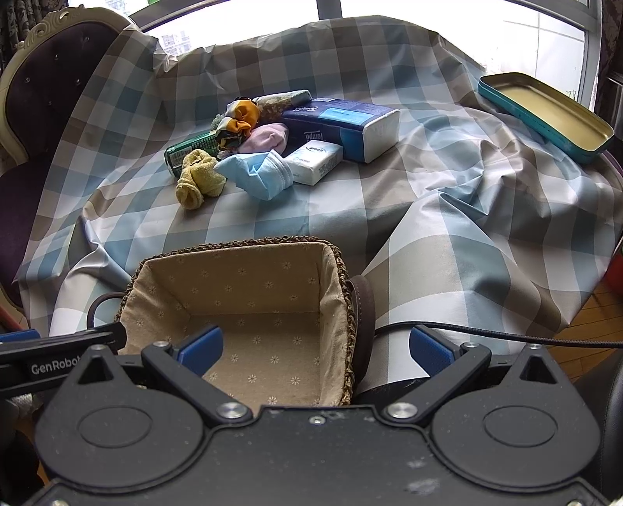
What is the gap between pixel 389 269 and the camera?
263 millimetres

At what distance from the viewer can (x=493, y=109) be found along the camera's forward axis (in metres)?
0.47

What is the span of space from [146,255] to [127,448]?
35.8cm

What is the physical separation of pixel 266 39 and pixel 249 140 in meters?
0.42

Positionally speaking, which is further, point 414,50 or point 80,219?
point 414,50

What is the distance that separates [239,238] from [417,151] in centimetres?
27.8

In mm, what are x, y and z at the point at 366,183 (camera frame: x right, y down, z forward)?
(59, -89, 351)

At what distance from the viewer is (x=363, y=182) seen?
358mm

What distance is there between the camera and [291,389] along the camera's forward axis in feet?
0.91

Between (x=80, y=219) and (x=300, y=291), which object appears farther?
(x=80, y=219)

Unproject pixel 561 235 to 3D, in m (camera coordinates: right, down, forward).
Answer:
(0.336, -0.028, 0.300)

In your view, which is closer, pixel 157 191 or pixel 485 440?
pixel 485 440

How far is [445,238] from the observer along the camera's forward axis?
24.4 cm

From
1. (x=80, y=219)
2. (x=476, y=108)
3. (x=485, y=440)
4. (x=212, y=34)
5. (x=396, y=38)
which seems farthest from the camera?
(x=212, y=34)

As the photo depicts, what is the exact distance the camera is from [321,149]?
1.226ft

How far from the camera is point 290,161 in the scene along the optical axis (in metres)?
0.36

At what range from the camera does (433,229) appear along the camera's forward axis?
25.5 cm

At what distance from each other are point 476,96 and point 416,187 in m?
0.38

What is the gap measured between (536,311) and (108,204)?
676 millimetres

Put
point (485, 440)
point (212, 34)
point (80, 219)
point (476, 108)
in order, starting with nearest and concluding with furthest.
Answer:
point (485, 440) < point (80, 219) < point (476, 108) < point (212, 34)

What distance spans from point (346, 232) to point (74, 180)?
0.67m

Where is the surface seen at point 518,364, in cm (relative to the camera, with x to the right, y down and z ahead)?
(5.9, 3.2, 6.8)

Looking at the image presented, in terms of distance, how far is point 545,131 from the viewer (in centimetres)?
37.9
